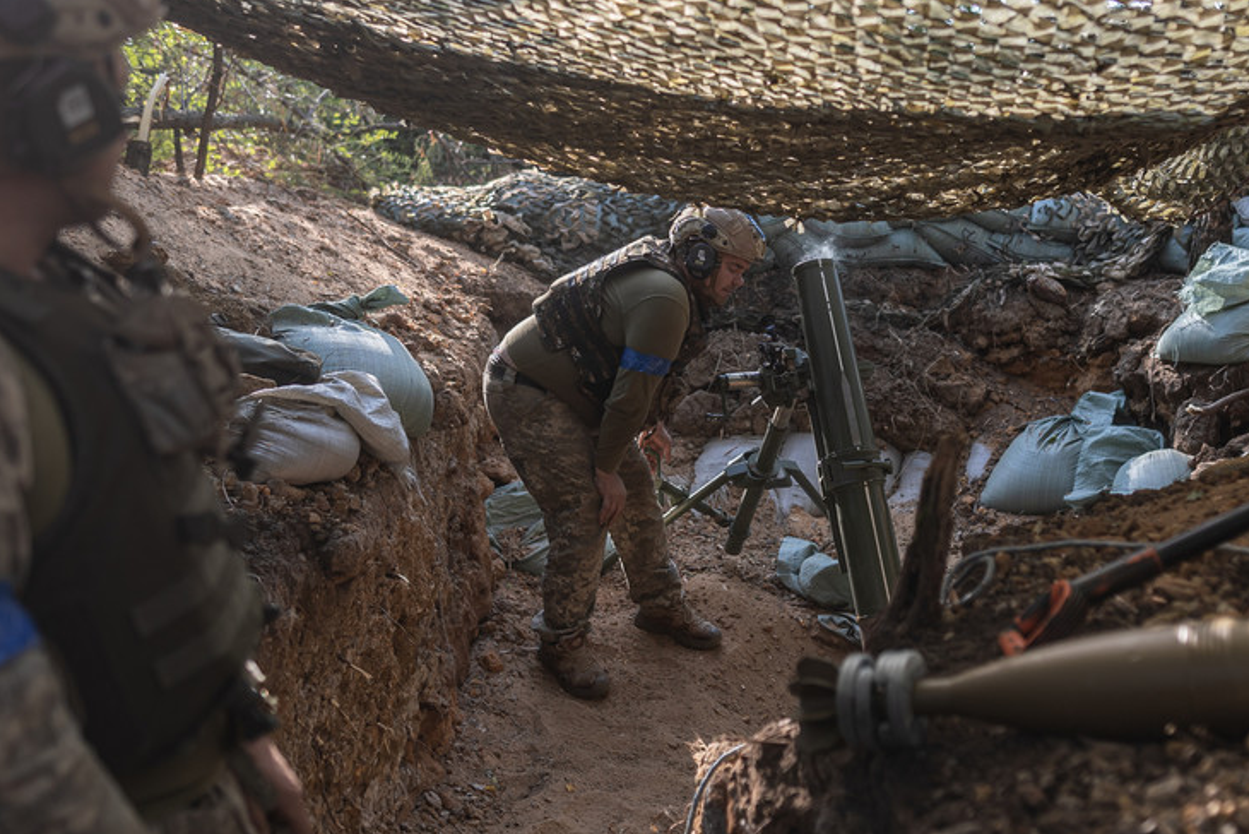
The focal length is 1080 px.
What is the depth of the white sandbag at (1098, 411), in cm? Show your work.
Opposite edges: (1073, 409), (1123, 408)
Real size: about 25.3 cm
Size in the image = sqrt((1123 - 1073)^2 + (409 - 408)^2) = 50 px
Depth = focal length * real size / size in the image = 1080 * 25.3 / 50 = 546.5 cm
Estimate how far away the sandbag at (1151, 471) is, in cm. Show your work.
Opposite edges: (1112, 480), (1192, 459)
Real size: about 34.0 cm
Size in the image = sqrt((1192 - 1112)^2 + (480 - 459)^2) = 83 px
Depth = focal length * real size / size in the image = 1080 * 34.0 / 83 = 442.4 cm
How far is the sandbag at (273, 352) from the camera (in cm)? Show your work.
Opposite edges: (215, 332), (321, 369)
Real size: about 36.5 cm
Size in the image = sqrt((321 - 215)^2 + (369 - 332)^2) = 112 px
Depth = focal length * real size / size in the image = 1080 * 36.5 / 112 = 352.0 cm
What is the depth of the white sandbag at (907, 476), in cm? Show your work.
Opposite edges: (921, 450), (899, 509)
Real size: about 38.6 cm
Size in the image = sqrt((921 - 899)^2 + (509 - 450)^2) = 63 px
Depth = focal length * real size / size in the image = 1080 * 38.6 / 63 = 661.7 cm
